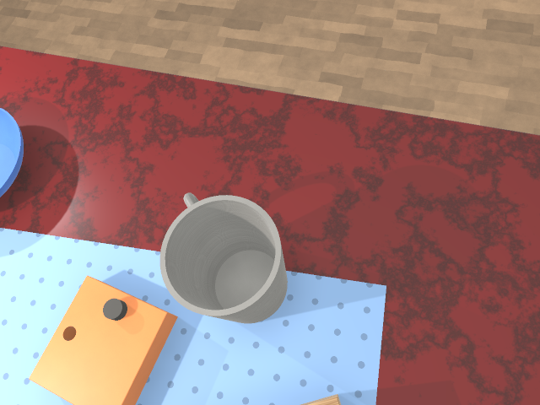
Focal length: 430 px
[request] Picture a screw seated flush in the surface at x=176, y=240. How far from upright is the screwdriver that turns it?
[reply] About 86°
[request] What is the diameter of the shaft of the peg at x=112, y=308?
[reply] About 0.02 metres
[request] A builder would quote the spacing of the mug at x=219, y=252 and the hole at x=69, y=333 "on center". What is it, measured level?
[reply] About 0.18 metres
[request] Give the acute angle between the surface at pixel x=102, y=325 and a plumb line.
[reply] About 90°
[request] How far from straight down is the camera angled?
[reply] About 24°
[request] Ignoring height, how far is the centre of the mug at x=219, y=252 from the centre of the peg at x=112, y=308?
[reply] About 0.13 metres
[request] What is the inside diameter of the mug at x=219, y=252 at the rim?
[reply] About 0.09 metres
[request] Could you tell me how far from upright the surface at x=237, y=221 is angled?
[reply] About 4°
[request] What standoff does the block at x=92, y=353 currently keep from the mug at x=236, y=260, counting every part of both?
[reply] About 0.04 metres
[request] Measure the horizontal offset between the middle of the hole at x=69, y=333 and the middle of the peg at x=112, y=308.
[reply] About 0.05 metres
